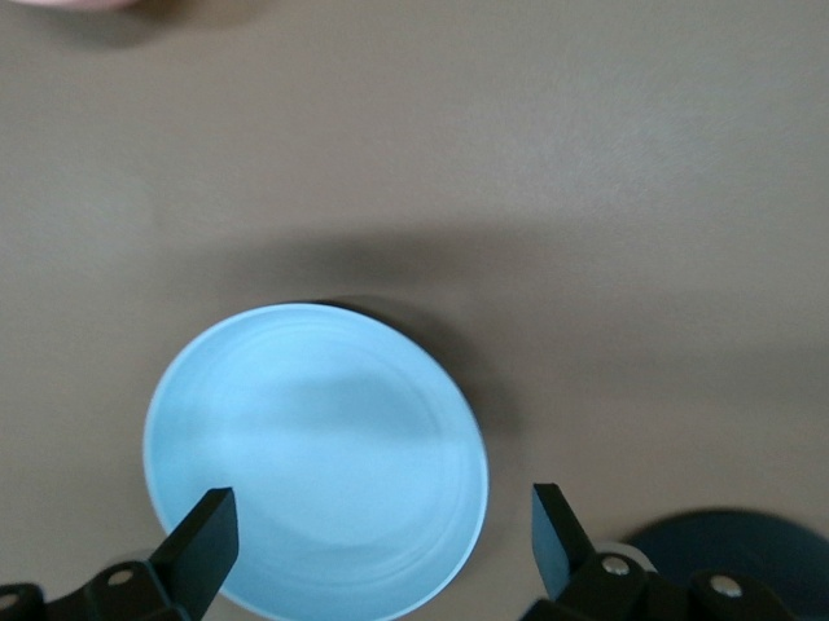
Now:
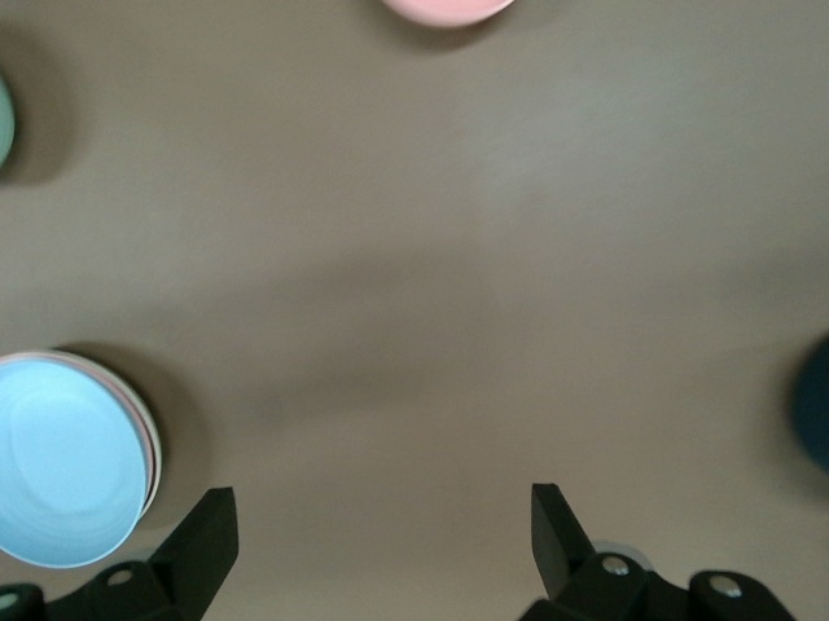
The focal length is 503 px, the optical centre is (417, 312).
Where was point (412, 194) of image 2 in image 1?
[78, 241]
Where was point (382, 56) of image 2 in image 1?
[29, 41]
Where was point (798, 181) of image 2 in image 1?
[614, 294]
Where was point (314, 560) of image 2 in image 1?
out of view
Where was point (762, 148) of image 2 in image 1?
[560, 235]
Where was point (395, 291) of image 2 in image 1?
[62, 366]
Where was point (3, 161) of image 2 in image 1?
out of view
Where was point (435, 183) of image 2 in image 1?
[106, 229]
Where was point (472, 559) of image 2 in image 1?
out of view
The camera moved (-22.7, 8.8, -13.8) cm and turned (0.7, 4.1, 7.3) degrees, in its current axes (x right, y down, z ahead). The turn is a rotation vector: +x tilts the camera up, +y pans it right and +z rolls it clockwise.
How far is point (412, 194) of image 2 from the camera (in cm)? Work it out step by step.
Same point in image 1: (78, 241)
Lens distortion: small
With the camera's turn undone = (78, 241) rotated by (-0.7, -4.1, -7.3) degrees = (17, 292)
Disparity in x = 17 - 412 = -395 px
Pixels from centre = 17 - 417 = -400 px
Depth = (focal length · move right - pixels from centre · move ahead) / disparity = (503 · (-22.7) - (-400) · (-13.8)) / (-395) = (-11418.1 - 5520) / (-395) = -16938.1 / (-395) = 42.9 cm
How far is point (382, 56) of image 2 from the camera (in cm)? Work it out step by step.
Same point in image 1: (29, 41)
Lens distortion: small
With the camera's turn undone = (29, 41) rotated by (-0.7, -4.1, -7.3) degrees = (-63, 89)
Disparity in x = -63 - 382 = -445 px
Pixels from centre = -63 - 417 = -480 px
Depth = (focal length · move right - pixels from centre · move ahead) / disparity = (503 · (-22.7) - (-480) · (-13.8)) / (-445) = (-11418.1 - 6624) / (-445) = -18042.1 / (-445) = 40.5 cm
